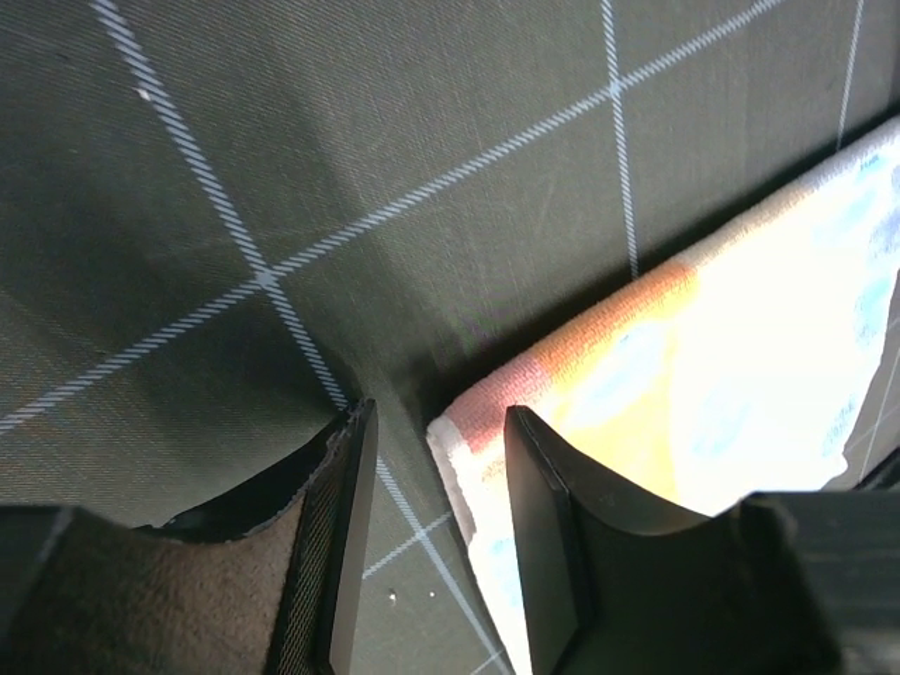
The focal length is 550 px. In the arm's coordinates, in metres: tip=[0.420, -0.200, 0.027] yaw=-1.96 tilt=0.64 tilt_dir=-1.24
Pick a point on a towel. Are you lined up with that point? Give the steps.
Towel: pixel (713, 380)
Going straight down, the gripper lands at: (418, 387)
Error right in the picture ≈ 0.135 m
Error up in the picture ≈ -0.034 m
Picture right, in the arm's axes = (cos(yaw), sin(yaw)) = (cos(-1.96), sin(-1.96)) = (-0.379, -0.925)
Picture up, in the arm's axes = (-sin(yaw), cos(yaw)) = (0.925, -0.379)
Move = error right × picture right + error up × picture up = 0.135 × (-0.379, -0.925) + (-0.034) × (0.925, -0.379) = (-0.083, -0.112) m
Target = tip + move = (0.420, -0.200) + (-0.083, -0.112) = (0.337, -0.312) m
Length of the move = √((-0.083)² + (-0.112)²) = 0.139 m
Lined up (within 0.02 m)? 0.139 ≥ 0.02, so no
